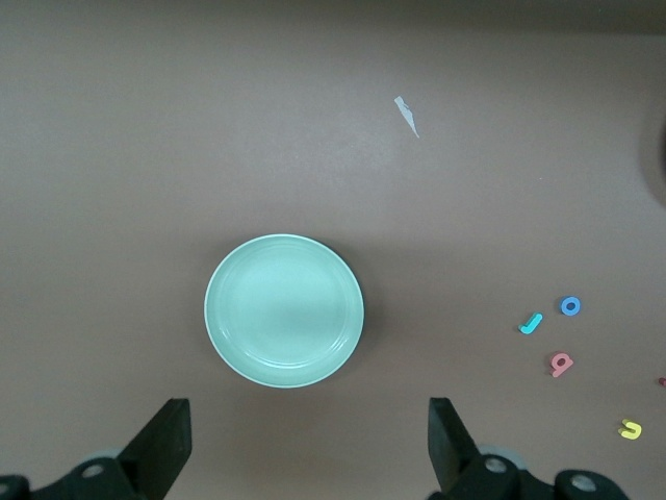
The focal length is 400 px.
Question: the green plate near <283, 306>, width
Answer: 197mm.

Question: The paper scrap near <399, 99> from the green plate near <283, 306>, distance?
Answer: 293mm.

